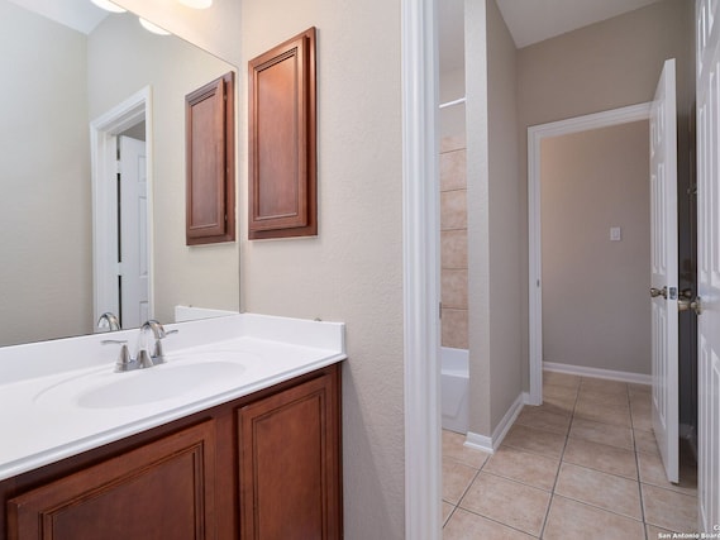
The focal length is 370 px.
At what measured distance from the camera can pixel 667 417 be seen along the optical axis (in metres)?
1.73

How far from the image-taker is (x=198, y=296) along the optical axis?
58.2 inches

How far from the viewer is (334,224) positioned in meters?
1.31

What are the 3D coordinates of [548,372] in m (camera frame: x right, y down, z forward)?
(1.78, 0.97, 3.43)

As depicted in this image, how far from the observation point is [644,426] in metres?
2.28

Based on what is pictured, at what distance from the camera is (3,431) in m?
0.73

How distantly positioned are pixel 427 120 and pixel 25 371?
1.36 meters

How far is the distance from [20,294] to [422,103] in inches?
50.3

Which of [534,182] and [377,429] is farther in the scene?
[534,182]

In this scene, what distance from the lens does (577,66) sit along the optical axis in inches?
99.3

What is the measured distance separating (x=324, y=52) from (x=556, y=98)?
201 centimetres

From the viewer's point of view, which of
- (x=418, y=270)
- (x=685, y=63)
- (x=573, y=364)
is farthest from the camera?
(x=573, y=364)

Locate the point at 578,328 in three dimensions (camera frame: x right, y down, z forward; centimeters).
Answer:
(201, 53, 334)

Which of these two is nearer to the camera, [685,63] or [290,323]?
[290,323]

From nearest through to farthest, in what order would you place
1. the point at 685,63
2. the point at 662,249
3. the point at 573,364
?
1. the point at 662,249
2. the point at 685,63
3. the point at 573,364

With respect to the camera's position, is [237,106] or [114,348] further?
[237,106]

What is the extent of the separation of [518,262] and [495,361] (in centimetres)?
84

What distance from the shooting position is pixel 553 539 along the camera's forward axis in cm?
139

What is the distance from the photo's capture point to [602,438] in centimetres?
215

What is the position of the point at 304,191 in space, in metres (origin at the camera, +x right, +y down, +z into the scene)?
(-0.20, -0.29, 1.33)

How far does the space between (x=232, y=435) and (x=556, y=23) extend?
3.08 metres

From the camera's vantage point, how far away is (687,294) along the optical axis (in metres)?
1.62

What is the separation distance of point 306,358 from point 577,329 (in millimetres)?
3066
